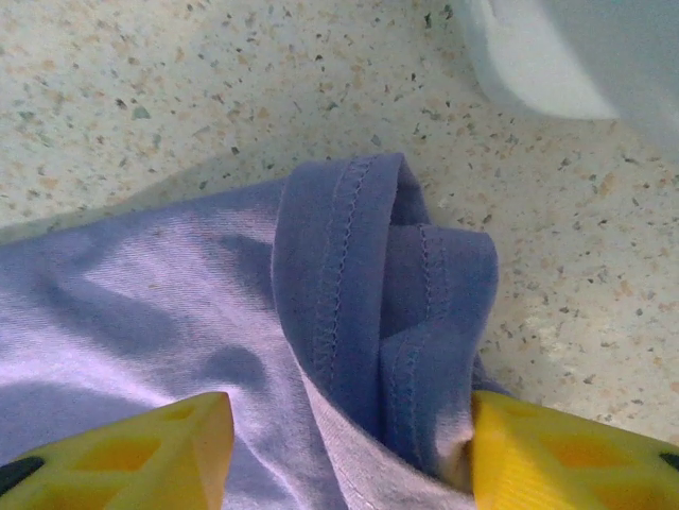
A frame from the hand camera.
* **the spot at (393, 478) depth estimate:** 8.5 cm
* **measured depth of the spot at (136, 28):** 12.9 cm
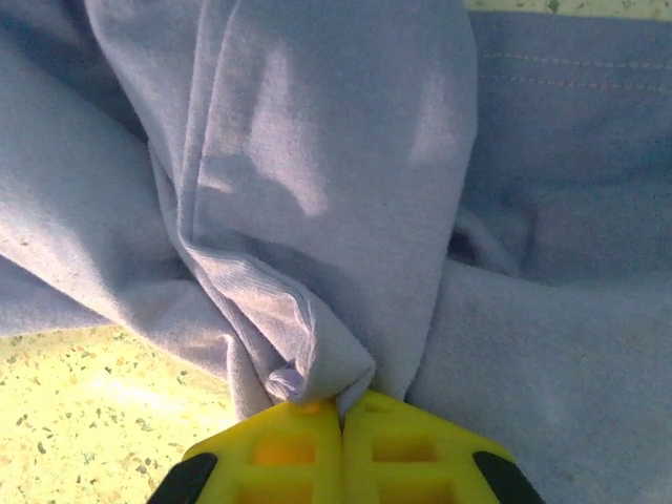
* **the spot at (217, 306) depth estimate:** 9.6 cm
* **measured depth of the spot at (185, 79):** 9.5 cm
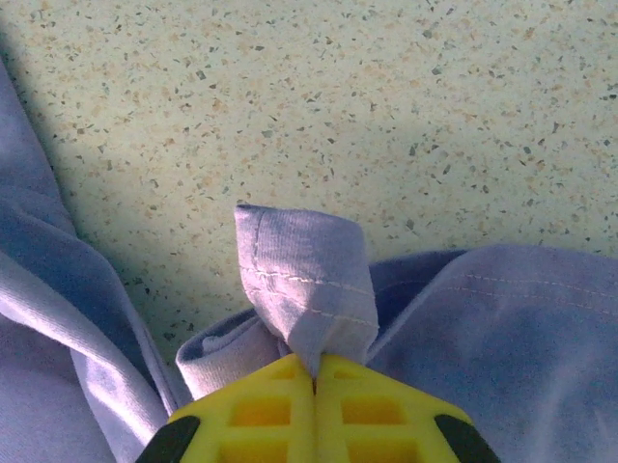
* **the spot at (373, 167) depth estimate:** 15.9 cm
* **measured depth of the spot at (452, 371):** 14.0 cm
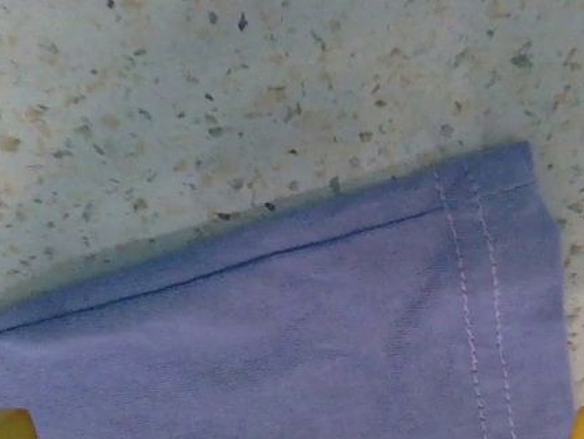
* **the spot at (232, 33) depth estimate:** 10.8 cm
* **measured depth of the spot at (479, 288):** 11.5 cm
